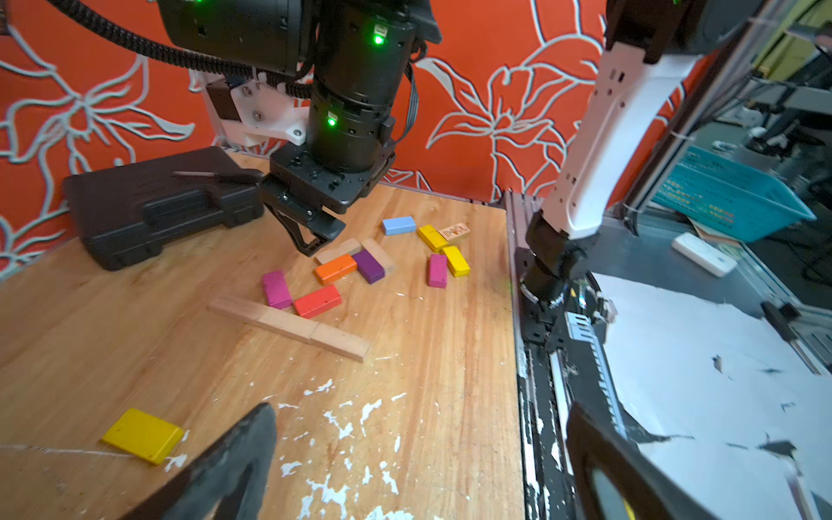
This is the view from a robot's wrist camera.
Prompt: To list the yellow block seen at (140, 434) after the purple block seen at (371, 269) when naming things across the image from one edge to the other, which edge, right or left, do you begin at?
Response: Right

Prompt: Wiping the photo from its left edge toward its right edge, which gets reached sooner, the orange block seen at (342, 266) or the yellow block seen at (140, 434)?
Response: The yellow block

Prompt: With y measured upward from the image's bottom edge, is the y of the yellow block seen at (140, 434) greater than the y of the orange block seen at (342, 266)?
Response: No

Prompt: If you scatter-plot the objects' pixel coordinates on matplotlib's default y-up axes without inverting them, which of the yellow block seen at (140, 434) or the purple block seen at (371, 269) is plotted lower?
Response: The purple block

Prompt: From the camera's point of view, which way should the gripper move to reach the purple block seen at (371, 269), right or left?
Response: Left

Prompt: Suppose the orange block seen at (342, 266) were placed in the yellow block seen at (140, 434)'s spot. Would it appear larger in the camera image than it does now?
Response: Yes

